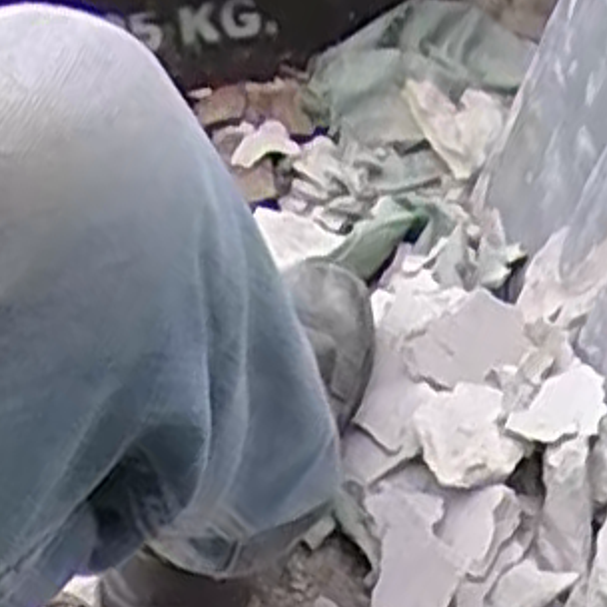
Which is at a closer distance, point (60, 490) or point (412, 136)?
point (60, 490)

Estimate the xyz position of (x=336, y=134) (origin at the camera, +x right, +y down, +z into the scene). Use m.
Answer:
(0.031, -0.161, 1.197)

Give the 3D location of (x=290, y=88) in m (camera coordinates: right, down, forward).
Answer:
(-0.013, -0.213, 1.246)

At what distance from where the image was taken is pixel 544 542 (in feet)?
2.344

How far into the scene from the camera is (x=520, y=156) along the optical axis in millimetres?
1022

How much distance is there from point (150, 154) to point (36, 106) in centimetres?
3.1

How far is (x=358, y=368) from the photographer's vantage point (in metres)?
0.793

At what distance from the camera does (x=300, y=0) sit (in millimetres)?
1243

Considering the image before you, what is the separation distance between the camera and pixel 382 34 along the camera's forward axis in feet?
4.155

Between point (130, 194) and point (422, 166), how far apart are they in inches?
34.65

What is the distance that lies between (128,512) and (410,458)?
39.4 centimetres

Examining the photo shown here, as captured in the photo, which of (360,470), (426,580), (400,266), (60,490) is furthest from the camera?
(400,266)

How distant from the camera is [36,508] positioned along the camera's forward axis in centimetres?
31.6

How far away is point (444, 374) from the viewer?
2.608ft

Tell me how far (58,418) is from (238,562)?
341 millimetres

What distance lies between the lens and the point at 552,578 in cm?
69.6

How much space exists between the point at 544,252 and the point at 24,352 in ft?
2.082

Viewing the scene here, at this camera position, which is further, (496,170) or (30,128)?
(496,170)

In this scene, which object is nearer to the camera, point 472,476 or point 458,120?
point 472,476

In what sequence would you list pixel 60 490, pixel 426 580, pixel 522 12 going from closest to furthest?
pixel 60 490, pixel 426 580, pixel 522 12

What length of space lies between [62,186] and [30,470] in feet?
0.246

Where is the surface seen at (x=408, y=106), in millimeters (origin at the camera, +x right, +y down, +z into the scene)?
(100, -188, 1200)

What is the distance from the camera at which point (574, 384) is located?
2.551 feet
